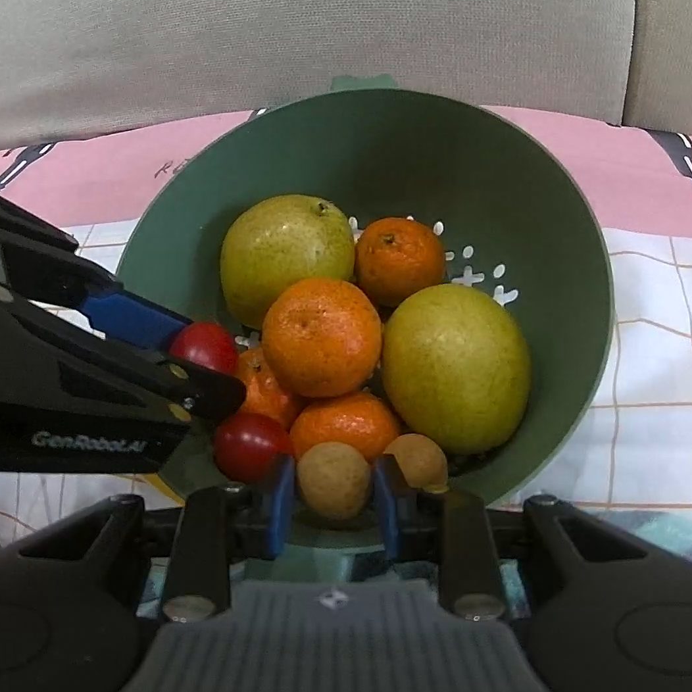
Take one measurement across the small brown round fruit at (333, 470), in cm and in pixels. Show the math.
Actual size ≈ 2.4 cm
Edge pixels: (333, 441), (333, 519)
Size in the image = 519 − 441 = 78 px
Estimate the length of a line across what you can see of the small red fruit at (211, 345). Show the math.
Actual size ≈ 2.6 cm
Edge pixels: (178, 334), (236, 354)
Size in the image = √((236 − 178)² + (354 − 334)²) = 61 px
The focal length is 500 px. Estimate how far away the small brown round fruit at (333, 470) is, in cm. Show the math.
Distance from the camera = focal length × actual size / size in the image = 500 × 2.4 / 78 = 15.4 cm
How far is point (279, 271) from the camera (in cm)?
20.9
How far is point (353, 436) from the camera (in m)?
0.187
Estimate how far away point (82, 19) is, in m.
0.335
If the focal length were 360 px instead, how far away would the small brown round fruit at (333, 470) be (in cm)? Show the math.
Distance from the camera = focal length × actual size / size in the image = 360 × 2.4 / 78 = 11.1 cm
